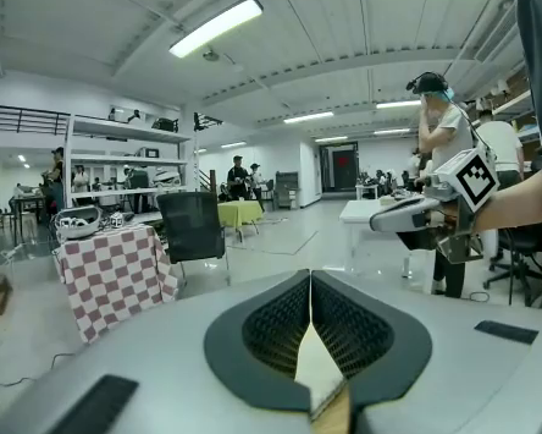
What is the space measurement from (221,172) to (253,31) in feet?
15.958

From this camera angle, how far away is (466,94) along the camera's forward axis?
2.087m

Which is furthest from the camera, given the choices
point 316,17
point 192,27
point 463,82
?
point 463,82

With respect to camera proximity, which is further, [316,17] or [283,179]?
[283,179]

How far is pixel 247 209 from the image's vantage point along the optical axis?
3.321 meters

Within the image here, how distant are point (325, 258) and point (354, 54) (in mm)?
3006

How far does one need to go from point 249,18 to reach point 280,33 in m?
0.785

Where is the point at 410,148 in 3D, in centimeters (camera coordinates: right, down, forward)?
(410.1, -193.3, 420.7)

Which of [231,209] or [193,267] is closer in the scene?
[193,267]

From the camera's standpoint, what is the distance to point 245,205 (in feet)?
10.788

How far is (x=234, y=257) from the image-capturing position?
266.1cm

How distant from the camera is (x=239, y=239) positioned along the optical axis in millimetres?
3445

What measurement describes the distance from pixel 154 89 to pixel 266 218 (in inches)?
149.73

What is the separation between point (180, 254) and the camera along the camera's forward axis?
158.3 cm

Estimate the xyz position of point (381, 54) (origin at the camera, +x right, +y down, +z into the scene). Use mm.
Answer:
(1528, -2354, 1723)

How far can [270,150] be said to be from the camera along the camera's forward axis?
17.682 feet

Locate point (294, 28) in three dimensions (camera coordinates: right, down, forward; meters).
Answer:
(0.169, -2.227, 1.518)

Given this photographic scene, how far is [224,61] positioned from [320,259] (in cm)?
320.2

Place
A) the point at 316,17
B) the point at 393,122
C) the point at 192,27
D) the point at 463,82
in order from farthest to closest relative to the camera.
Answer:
the point at 393,122, the point at 463,82, the point at 192,27, the point at 316,17

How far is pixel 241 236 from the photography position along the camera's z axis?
3293 millimetres

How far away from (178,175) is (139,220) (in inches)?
36.49

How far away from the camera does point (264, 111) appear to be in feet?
14.389

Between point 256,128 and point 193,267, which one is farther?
point 256,128
